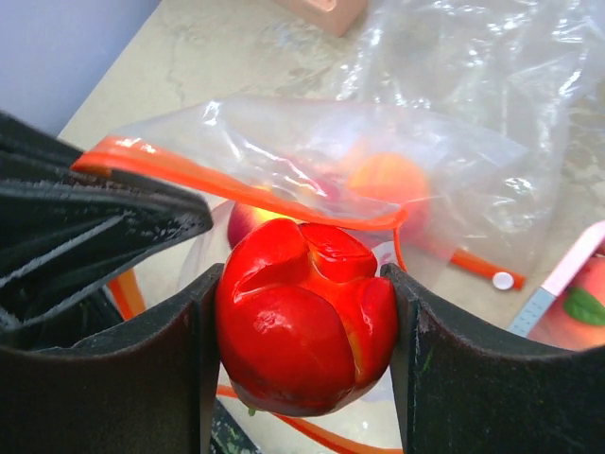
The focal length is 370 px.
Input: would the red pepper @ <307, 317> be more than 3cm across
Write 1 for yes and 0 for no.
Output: 1
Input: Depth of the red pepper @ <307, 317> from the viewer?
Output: 10.3cm
